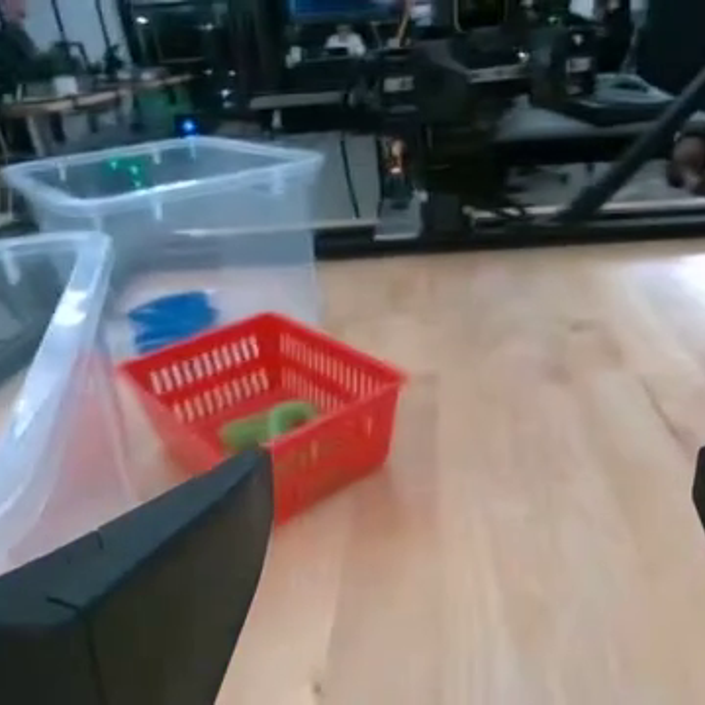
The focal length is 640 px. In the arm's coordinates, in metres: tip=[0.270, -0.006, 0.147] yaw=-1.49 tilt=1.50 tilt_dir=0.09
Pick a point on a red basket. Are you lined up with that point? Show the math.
Red basket: at (261, 363)
Going straight down, the gripper lands: below the image
Offset right in the image ≈ -0.128 m
Offset up in the image ≈ 0.297 m
Image right, in the arm's axes = (cos(yaw), sin(yaw)) = (cos(-1.49), sin(-1.49)) = (0.081, -0.997)
Image up, in the arm's axes = (-sin(yaw), cos(yaw)) = (0.997, 0.081)
Move = offset right × image right + offset up × image up = -0.128 × (0.081, -0.997) + 0.297 × (0.997, 0.081) = (0.286, 0.152) m
Goal = tip + move = (0.270, -0.006) + (0.286, 0.152) = (0.556, 0.146) m
Distance to move = √(0.286² + 0.152²) = 0.324 m
Lined up (within 0.02 m)? 0.324 ≥ 0.02, so no
